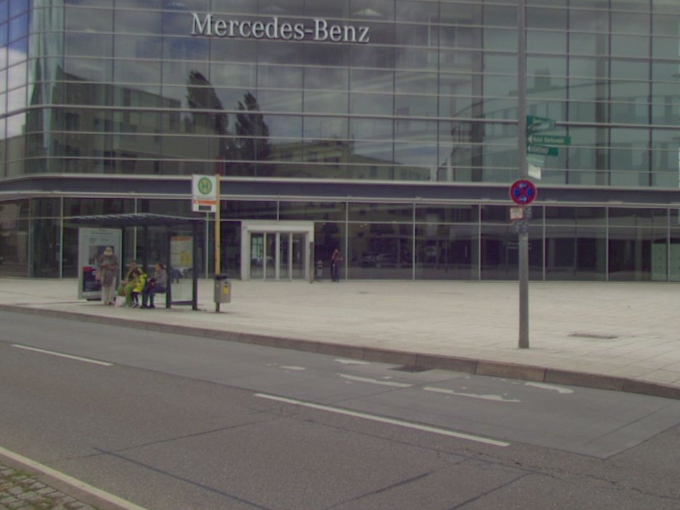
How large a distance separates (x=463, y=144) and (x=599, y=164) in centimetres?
1424

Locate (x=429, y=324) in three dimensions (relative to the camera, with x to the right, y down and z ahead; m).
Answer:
(1.59, 1.21, 12.38)

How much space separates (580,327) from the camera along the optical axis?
40.7ft

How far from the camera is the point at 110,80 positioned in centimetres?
7067

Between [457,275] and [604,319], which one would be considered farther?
[457,275]

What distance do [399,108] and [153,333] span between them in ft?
88.0

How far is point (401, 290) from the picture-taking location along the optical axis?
918 inches

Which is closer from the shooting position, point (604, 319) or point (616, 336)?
point (616, 336)

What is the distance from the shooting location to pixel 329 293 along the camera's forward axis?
22.3 m

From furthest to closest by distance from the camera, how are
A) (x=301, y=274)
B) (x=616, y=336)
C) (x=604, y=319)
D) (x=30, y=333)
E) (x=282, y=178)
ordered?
(x=282, y=178), (x=301, y=274), (x=604, y=319), (x=30, y=333), (x=616, y=336)

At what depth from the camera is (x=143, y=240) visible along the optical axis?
818 inches

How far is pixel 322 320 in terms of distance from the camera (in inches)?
511

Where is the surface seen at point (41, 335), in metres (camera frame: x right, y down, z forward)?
(-4.86, 1.26, 11.29)

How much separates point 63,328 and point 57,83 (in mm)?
26769

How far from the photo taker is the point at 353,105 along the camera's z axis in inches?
1412

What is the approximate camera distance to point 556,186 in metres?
37.6

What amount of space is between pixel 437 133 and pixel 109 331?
2730cm

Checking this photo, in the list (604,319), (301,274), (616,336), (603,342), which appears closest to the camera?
(603,342)

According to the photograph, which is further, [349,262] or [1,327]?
[349,262]

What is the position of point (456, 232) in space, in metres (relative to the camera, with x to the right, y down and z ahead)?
(12.63, -2.42, 74.90)

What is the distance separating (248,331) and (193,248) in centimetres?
659

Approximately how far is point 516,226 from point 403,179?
2761 cm

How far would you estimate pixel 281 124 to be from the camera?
117 ft
